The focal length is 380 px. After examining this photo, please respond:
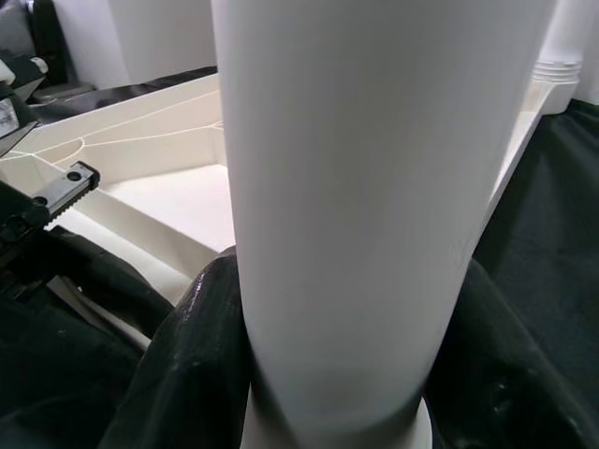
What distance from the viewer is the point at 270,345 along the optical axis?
0.192ft

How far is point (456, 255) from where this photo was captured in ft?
0.174

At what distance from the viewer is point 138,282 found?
0.481ft

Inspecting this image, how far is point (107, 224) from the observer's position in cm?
23.0

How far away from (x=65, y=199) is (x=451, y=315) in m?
0.143

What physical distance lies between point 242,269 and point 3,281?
0.125 meters

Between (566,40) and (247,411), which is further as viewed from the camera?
(566,40)

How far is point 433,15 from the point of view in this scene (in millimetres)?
40

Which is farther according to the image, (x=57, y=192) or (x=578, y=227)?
(x=578, y=227)

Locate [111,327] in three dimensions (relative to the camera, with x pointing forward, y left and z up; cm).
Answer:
(15.3, 7.7, -4.4)

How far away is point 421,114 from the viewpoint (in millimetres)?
47

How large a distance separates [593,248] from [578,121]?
22.2cm

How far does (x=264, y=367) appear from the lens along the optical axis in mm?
61

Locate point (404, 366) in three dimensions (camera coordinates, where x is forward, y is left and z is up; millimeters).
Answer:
(57, -16, -22)

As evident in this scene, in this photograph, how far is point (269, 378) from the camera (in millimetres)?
62

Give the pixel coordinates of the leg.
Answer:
(365, 187)

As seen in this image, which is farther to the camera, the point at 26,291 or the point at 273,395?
the point at 26,291

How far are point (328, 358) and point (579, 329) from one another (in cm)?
18.5
